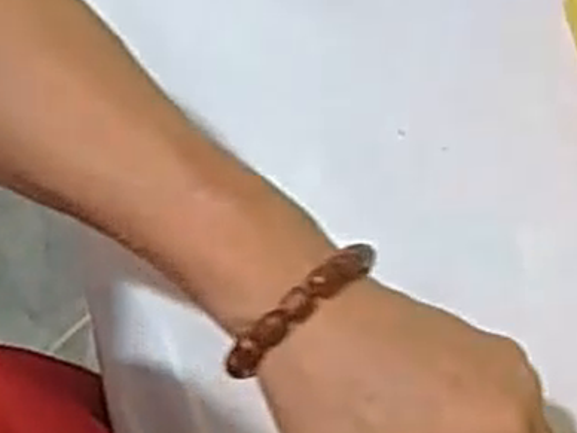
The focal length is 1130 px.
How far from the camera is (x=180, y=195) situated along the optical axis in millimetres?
312

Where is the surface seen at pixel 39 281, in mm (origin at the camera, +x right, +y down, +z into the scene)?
(-94, 25, 442)

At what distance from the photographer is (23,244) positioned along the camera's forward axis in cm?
44.0

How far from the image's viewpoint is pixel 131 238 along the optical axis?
321 mm

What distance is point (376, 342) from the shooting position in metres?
0.306

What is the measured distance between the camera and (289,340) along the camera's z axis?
30.7cm

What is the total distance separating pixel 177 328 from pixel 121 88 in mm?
134

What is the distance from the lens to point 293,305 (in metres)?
0.305

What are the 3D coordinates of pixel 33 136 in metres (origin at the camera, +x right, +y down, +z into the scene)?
(-0.067, -0.021, 0.314)

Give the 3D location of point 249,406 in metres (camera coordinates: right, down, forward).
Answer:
(-0.015, 0.072, 0.425)

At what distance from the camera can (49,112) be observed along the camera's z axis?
0.315 metres

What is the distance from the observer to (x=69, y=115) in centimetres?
31.6

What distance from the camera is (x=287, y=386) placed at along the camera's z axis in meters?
0.304
